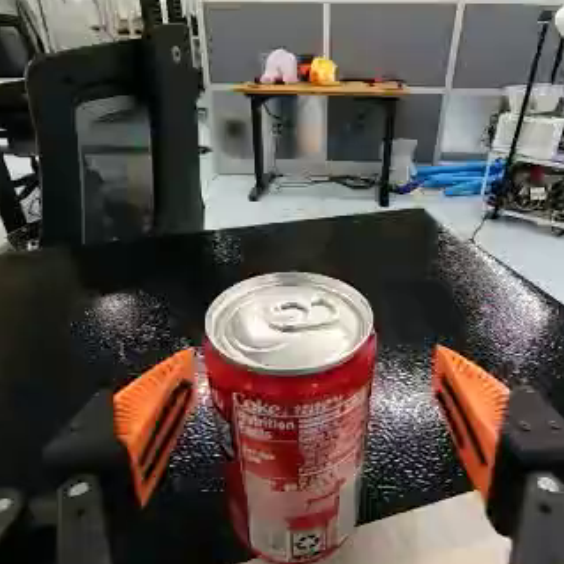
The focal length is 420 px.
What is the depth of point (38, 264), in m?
0.39
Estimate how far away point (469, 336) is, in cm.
30.1
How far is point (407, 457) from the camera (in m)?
0.22
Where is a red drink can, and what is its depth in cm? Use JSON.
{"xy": [290, 335], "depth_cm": 13.2}
